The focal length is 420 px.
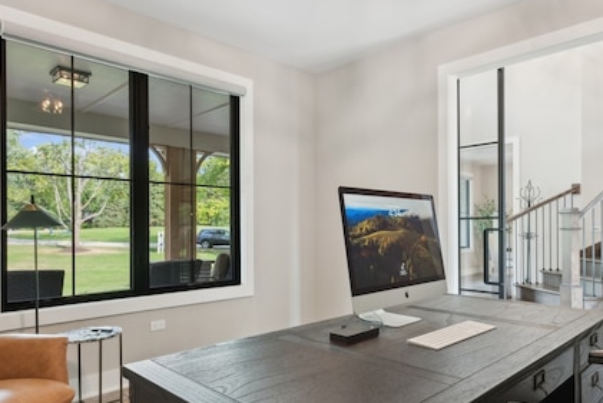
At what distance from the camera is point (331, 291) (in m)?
4.07

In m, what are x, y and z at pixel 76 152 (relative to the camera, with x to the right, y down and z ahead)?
(-1.53, -0.32, 3.05)

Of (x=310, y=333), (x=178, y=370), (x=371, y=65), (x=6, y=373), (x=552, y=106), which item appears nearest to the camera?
(x=178, y=370)

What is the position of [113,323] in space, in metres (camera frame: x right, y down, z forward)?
(-1.31, 0.87, 3.02)

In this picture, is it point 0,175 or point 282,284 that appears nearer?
point 0,175

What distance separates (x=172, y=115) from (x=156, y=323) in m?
1.63

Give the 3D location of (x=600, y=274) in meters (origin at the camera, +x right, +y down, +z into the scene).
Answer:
(2.83, 0.69, 3.75)

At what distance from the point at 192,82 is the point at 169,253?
136cm

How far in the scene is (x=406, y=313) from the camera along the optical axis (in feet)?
6.25

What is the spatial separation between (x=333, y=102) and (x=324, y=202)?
38.6 inches

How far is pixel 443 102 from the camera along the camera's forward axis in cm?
326

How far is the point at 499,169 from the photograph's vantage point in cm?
315

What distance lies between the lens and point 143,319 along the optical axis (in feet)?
10.3

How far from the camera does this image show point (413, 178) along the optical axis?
3453 millimetres

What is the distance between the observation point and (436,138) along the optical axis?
330 centimetres

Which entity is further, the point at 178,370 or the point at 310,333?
the point at 310,333

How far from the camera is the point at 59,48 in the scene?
9.42 ft

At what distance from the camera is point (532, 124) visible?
4.96m

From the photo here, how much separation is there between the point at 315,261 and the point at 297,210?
569mm

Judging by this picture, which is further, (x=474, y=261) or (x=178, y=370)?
(x=474, y=261)

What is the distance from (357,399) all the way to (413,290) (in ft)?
2.79

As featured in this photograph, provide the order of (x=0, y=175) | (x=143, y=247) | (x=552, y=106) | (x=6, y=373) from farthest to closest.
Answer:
(x=552, y=106)
(x=143, y=247)
(x=0, y=175)
(x=6, y=373)

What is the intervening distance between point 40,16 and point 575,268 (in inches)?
169
